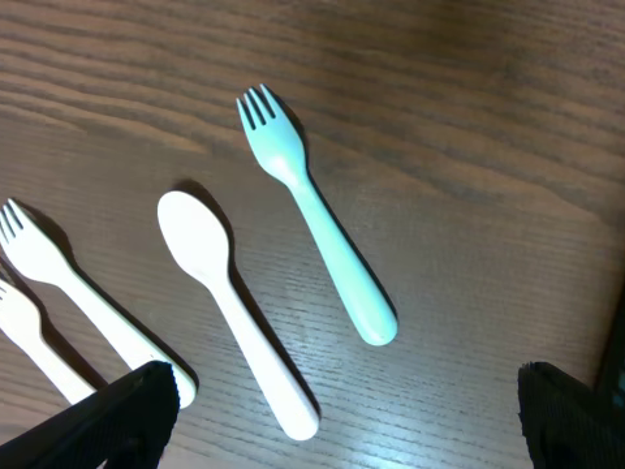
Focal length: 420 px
Q: Tell me the distance from the camera to the surface at <276, 80>. Measure in centimeters. Round it. Don't use digits.
A: twenty-four centimetres
Q: How far back from the lens is the surface at <594, 302> (centimeters)? Round it. Don't use digits.
A: twenty-three centimetres
Q: need distance the surface at <426, 356> to the surface at <388, 430>
Measure in centimeters. Round it. Don't use digits.
A: five centimetres
Q: How far away from the viewer does the surface at <462, 116> sit (centimeters)? Round it. Don't use digits.
A: twenty-three centimetres
